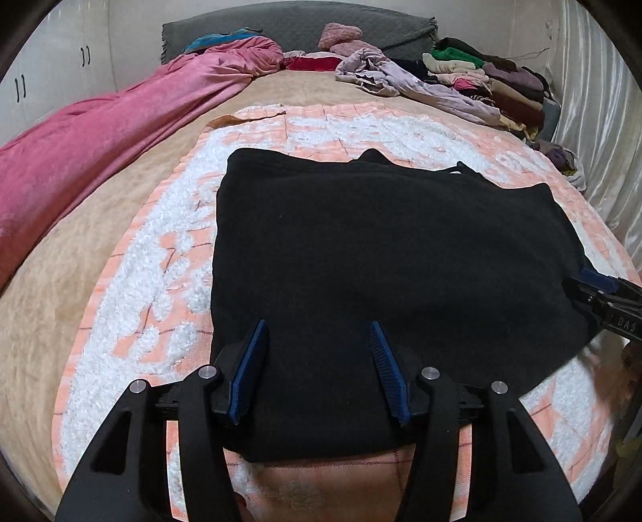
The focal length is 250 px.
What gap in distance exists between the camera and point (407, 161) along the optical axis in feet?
0.957

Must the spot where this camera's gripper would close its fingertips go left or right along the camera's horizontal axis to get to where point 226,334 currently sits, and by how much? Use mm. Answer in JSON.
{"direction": "left", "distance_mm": 48}

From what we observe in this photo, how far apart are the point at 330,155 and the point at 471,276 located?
0.218 m

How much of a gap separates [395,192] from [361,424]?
16.0cm

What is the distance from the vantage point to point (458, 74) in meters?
1.045

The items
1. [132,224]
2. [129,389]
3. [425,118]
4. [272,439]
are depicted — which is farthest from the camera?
[425,118]

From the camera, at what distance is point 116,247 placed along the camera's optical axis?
180 millimetres

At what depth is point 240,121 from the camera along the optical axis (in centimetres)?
39.5

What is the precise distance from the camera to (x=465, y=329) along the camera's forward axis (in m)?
0.121

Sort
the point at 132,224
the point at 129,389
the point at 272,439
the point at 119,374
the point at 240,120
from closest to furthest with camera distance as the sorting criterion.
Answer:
the point at 129,389, the point at 272,439, the point at 119,374, the point at 132,224, the point at 240,120

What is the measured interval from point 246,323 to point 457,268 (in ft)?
0.440

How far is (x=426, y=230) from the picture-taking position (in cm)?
16.2

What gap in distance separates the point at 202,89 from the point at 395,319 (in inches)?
27.95

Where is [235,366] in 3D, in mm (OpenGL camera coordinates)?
(-30, -37, -80)

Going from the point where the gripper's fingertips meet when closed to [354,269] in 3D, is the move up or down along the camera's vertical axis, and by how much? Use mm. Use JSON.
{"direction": "up", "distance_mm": 32}

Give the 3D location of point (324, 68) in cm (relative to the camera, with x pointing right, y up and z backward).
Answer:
(3.2, 118.7, -115.2)

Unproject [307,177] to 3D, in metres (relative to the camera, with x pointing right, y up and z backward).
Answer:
(-0.009, 0.069, -0.186)

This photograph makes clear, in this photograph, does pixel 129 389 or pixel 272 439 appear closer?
pixel 129 389

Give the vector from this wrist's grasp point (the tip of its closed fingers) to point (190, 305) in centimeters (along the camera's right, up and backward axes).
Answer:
(-8.5, 0.8, -1.6)

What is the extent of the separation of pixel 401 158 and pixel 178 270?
0.292m

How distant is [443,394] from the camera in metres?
0.062

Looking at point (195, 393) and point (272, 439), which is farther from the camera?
point (272, 439)

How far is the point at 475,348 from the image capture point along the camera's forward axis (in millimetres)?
115

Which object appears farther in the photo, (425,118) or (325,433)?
(425,118)

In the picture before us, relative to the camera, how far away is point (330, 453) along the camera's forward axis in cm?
8.4

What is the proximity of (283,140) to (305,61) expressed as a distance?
1.358m

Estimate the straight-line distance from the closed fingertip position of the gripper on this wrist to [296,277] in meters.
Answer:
0.031
